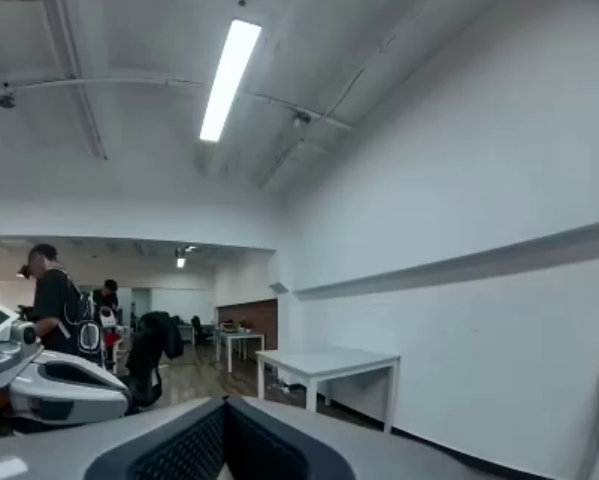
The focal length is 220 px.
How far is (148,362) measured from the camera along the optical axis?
1439 millimetres

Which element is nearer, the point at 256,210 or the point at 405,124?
the point at 405,124

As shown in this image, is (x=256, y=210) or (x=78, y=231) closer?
(x=78, y=231)

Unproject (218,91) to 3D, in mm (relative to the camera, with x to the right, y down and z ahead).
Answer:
(-569, -1230, 1652)

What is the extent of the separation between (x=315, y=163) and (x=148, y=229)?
246.1 centimetres

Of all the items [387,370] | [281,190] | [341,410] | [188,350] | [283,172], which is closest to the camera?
[387,370]

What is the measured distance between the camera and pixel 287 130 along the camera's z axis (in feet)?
9.190

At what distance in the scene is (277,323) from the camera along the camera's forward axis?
390.6cm

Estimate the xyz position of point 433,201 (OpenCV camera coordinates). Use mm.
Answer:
(1050, -323, 1771)

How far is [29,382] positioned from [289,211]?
3.697 meters

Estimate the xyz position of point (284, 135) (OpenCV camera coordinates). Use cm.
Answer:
(-14.2, -133.5, 287.6)

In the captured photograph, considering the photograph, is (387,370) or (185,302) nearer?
(387,370)

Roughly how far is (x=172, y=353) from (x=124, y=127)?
107.71 inches

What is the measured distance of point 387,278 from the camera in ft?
7.278

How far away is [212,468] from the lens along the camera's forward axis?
2.45 inches

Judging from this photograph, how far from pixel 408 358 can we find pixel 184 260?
5.525 metres

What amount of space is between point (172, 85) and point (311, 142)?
1.644 metres

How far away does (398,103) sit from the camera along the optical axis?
2.093 meters

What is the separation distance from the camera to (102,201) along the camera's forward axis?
2.360 m

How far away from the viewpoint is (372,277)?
2236 mm

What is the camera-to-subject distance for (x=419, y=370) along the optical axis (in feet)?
5.646

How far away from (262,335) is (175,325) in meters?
2.744

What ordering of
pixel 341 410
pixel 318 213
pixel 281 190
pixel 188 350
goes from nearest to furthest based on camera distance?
pixel 341 410, pixel 318 213, pixel 281 190, pixel 188 350
